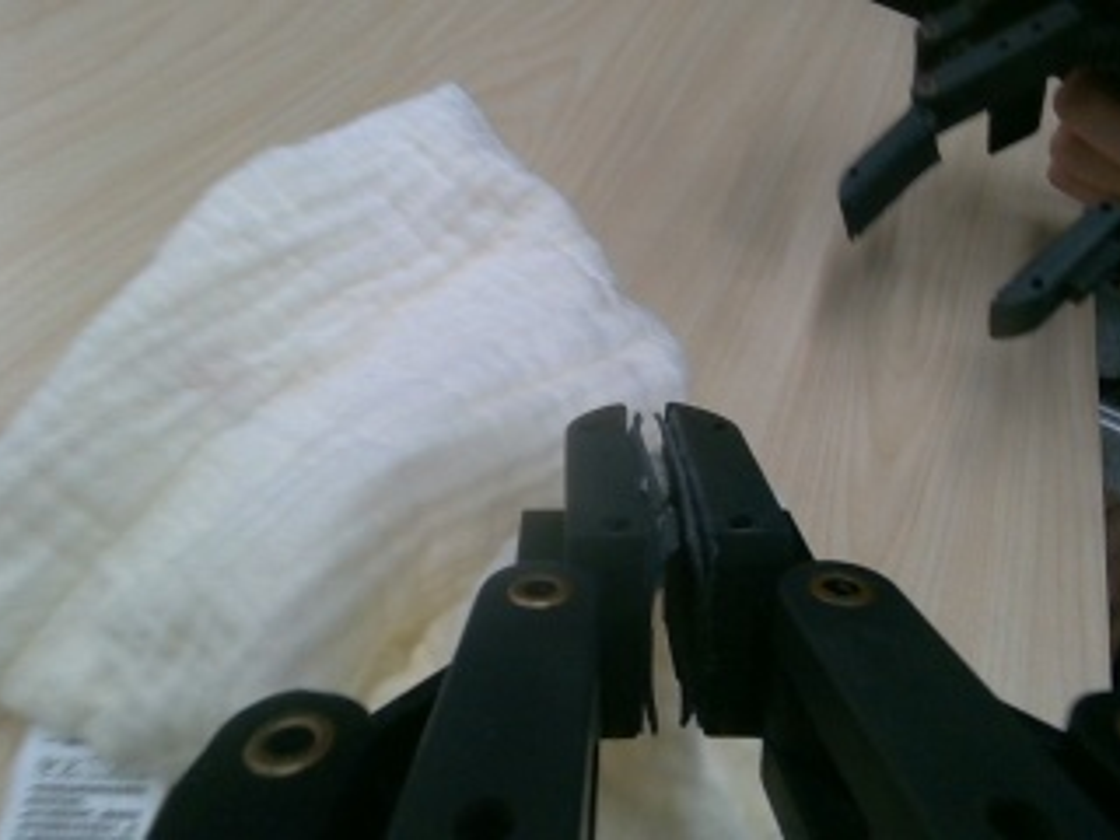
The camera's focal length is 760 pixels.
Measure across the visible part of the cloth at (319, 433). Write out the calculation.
Real span ≈ 16.7 cm
Opposite edges: (55, 729), (543, 184)
Span in pixels = √((543 - 55)² + (729 - 184)²) = 732 px
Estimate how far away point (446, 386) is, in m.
0.169
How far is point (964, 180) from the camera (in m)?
0.339
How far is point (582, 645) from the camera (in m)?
0.063
